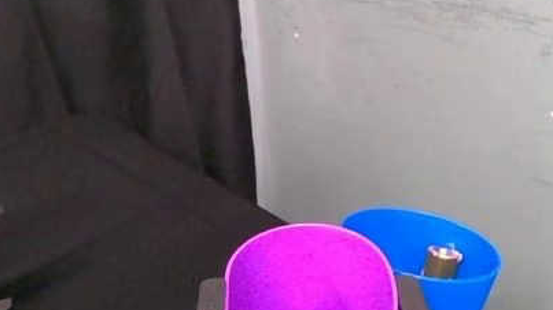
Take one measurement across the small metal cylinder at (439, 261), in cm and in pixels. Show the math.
Physical size ≈ 1.7 cm
Opposite edges: (426, 259), (458, 266)
Size in pixels = sqrt((458 - 426)^2 + (266 - 259)^2) = 33 px
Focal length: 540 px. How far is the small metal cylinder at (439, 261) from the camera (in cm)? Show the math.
Depth = focal length * physical size / size in pixels = 540 * 1.7 / 33 = 27.8 cm
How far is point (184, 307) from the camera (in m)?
0.448
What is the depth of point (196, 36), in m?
0.883
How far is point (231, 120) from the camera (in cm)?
95.1
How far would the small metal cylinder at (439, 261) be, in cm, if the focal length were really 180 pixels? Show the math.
Depth = focal length * physical size / size in pixels = 180 * 1.7 / 33 = 9.3 cm
